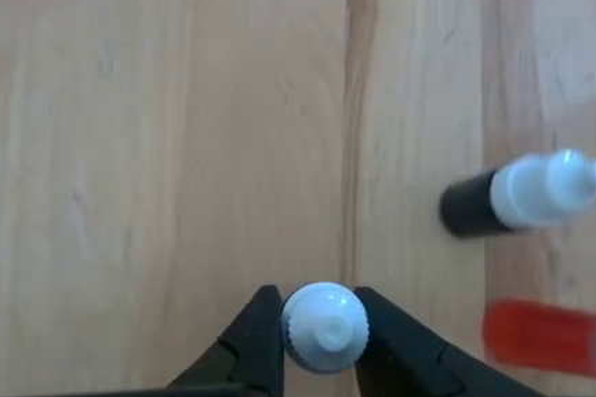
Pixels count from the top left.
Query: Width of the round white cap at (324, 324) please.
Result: Approximately 0.6 inches.
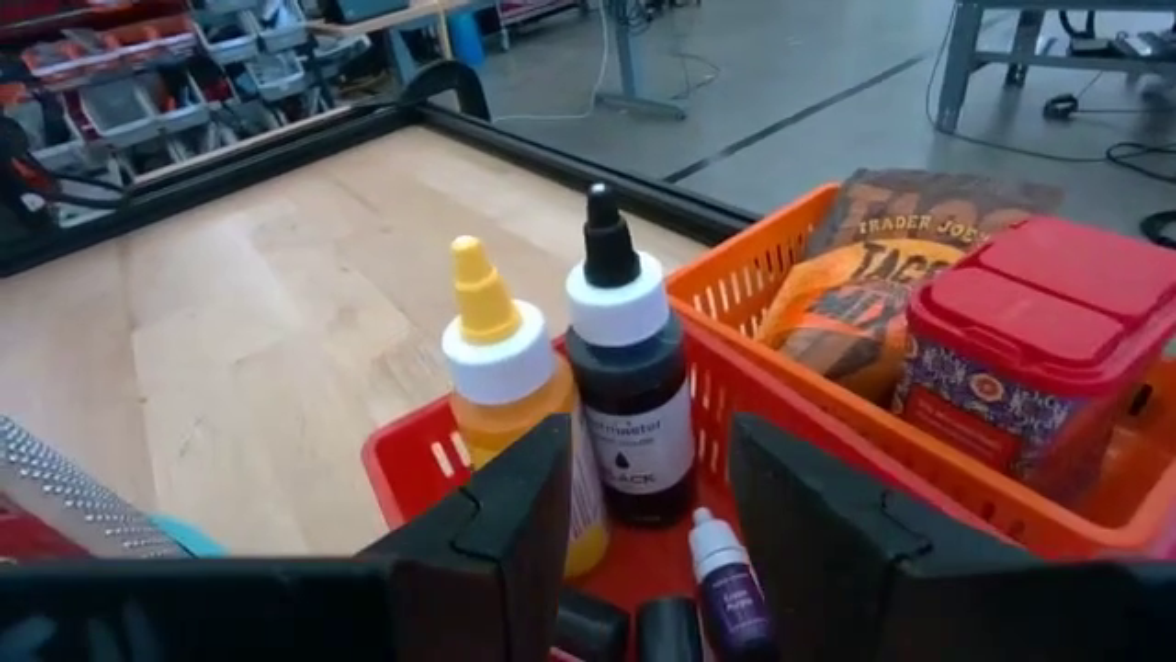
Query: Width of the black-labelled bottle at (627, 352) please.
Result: Approximately 1.2 inches.
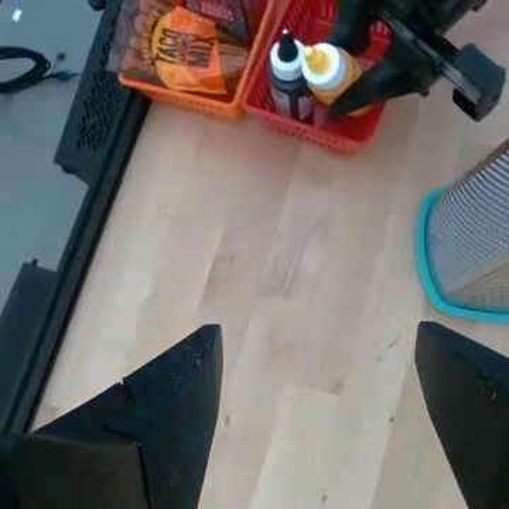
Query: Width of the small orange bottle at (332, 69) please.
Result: Approximately 1.6 inches.
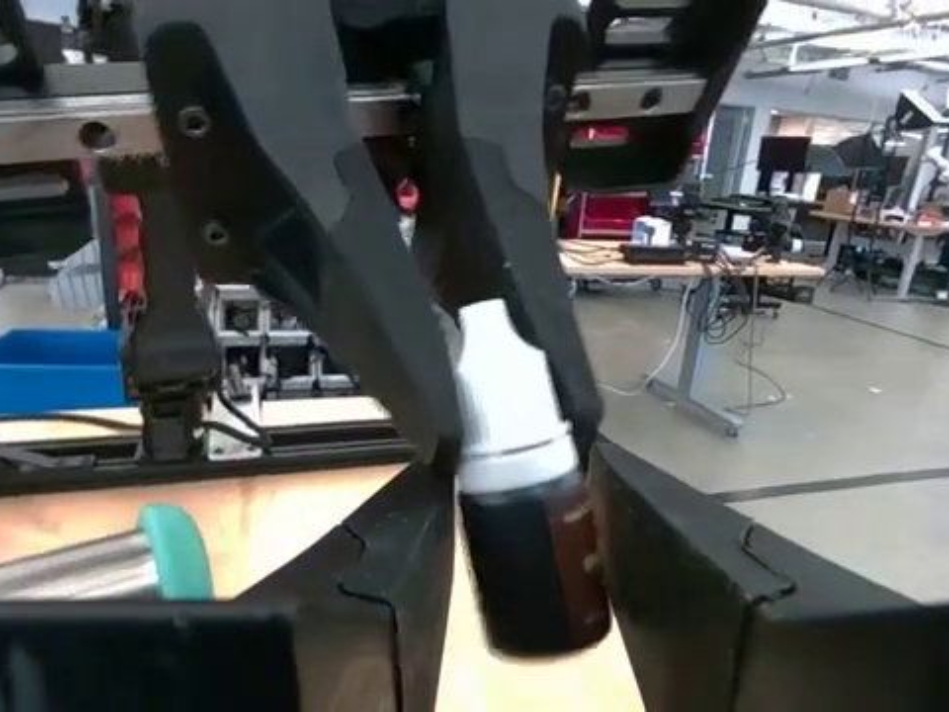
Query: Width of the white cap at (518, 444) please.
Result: Approximately 0.5 inches.
